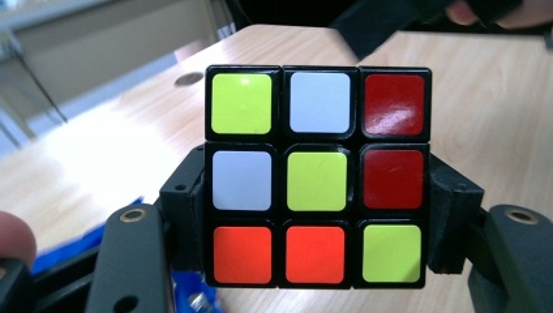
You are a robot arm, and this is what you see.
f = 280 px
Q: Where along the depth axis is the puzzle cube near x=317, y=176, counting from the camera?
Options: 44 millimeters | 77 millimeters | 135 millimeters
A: 77 millimeters
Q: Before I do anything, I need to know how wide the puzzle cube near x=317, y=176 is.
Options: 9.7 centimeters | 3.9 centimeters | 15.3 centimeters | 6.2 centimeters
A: 6.2 centimeters
